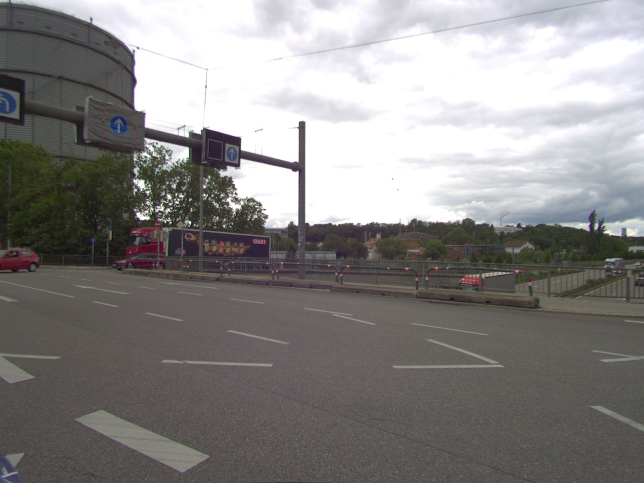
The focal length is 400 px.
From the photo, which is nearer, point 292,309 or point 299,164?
point 292,309

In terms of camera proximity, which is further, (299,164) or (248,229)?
(248,229)

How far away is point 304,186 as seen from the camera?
20425 mm

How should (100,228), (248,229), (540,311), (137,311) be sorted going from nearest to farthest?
(137,311)
(540,311)
(100,228)
(248,229)

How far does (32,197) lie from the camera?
1578 inches

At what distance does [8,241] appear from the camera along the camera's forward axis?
38.9 meters

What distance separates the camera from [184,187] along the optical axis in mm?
45437

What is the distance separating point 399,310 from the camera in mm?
11170

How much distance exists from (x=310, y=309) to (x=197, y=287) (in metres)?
9.02

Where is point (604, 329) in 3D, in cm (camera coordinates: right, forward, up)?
(583, 875, -177)

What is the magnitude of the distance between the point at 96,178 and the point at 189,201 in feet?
37.8

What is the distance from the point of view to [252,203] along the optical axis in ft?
175

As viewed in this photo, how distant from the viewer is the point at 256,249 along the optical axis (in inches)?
1809

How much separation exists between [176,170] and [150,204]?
20.7 ft

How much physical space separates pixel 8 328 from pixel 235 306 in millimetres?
5399

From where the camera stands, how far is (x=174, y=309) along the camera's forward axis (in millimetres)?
10660

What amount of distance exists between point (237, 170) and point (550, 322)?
12005 mm

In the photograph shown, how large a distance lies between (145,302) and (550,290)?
12737mm

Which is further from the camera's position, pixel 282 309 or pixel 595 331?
pixel 282 309

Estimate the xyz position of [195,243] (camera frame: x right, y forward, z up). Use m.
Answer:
(-12.72, 39.64, -0.16)

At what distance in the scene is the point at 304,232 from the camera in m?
20.4

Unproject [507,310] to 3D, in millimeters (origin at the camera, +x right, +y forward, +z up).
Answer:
(4967, 11185, -1796)

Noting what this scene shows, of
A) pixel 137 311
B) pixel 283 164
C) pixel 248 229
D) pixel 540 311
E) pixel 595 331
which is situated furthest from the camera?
pixel 248 229
